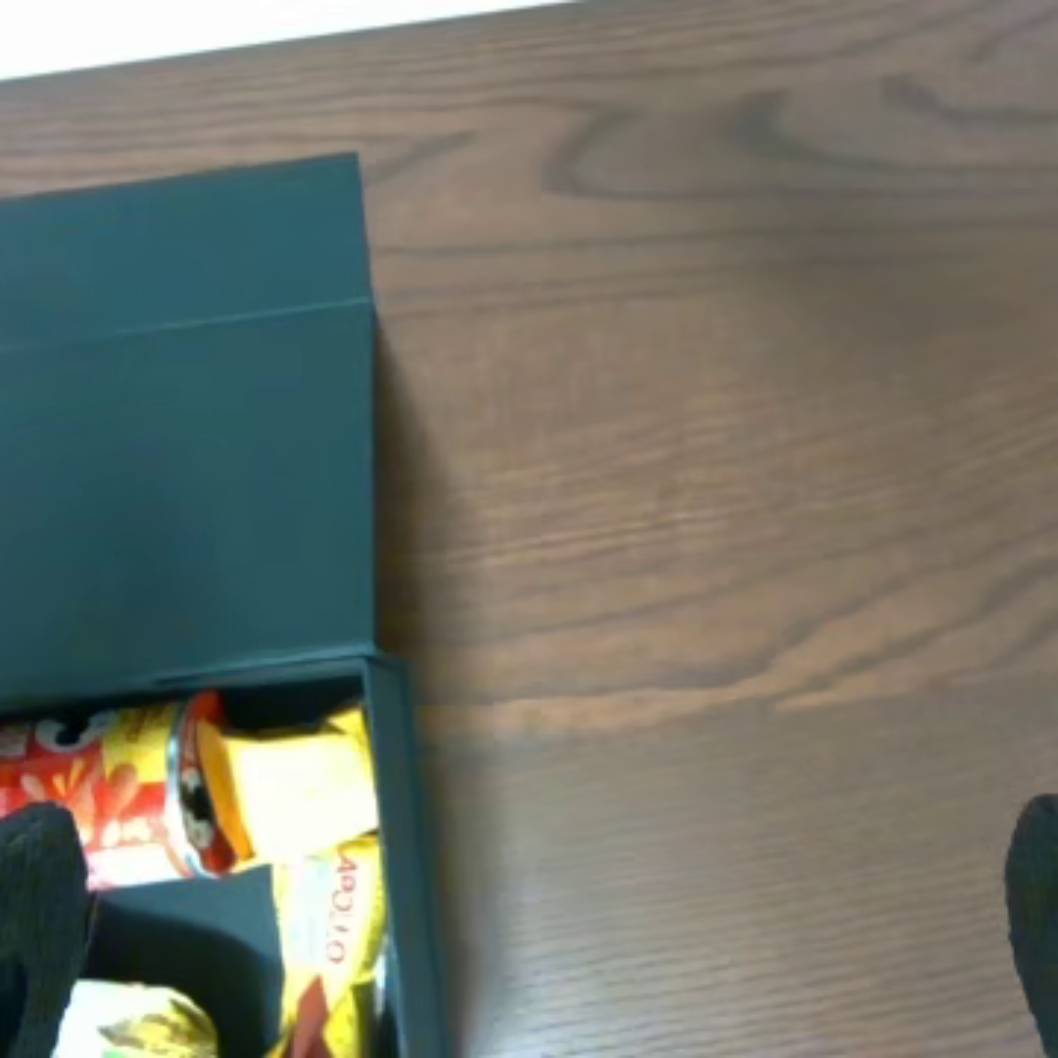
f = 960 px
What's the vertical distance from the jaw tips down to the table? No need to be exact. 31cm
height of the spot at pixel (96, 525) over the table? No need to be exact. 5cm
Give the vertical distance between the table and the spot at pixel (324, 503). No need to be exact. 5cm
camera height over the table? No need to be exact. 41cm
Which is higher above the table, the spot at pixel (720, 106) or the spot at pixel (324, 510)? the spot at pixel (324, 510)
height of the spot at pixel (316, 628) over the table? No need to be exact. 8cm
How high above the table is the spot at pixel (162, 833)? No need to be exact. 7cm
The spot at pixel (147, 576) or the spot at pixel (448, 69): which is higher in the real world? the spot at pixel (147, 576)
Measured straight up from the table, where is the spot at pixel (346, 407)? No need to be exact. 3cm
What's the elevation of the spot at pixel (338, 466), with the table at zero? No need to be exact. 5cm
